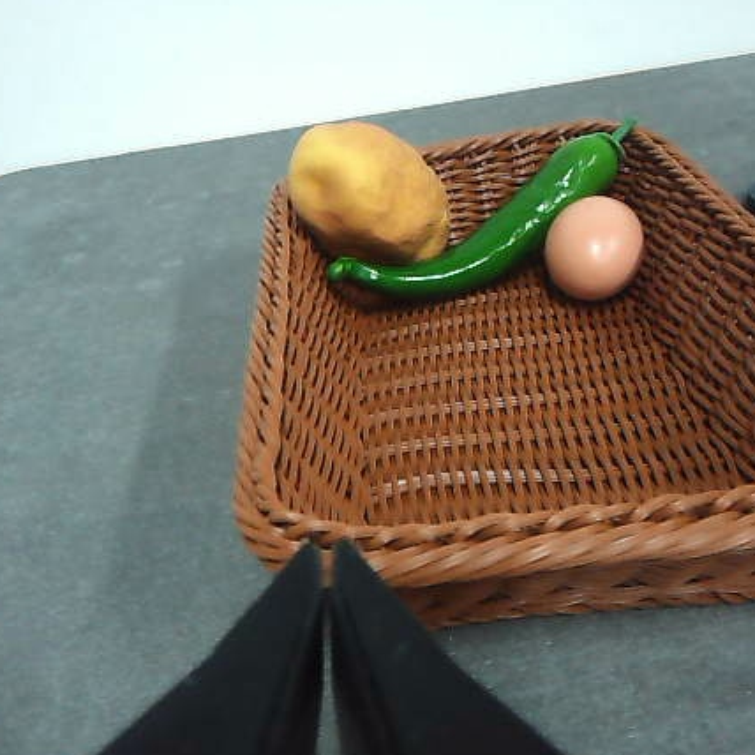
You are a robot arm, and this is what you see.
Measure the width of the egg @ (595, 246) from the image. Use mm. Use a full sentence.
To grasp the egg @ (595, 246), the gripper must open about 43 millimetres.
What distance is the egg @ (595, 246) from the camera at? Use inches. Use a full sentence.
From the viewpoint of this photo, the egg @ (595, 246) is 13.8 inches away.
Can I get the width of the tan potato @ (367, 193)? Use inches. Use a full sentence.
The real width of the tan potato @ (367, 193) is roughly 3.1 inches.
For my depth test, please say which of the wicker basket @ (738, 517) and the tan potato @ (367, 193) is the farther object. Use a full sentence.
Comparing the tan potato @ (367, 193) and the wicker basket @ (738, 517), the more distant object is the tan potato.
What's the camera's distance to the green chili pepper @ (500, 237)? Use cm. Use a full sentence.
From where the picture was taken, the green chili pepper @ (500, 237) is about 38.7 centimetres away.
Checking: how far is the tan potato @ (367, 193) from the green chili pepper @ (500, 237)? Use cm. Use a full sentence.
Measured point to point, the tan potato @ (367, 193) and the green chili pepper @ (500, 237) are 7.4 centimetres apart.
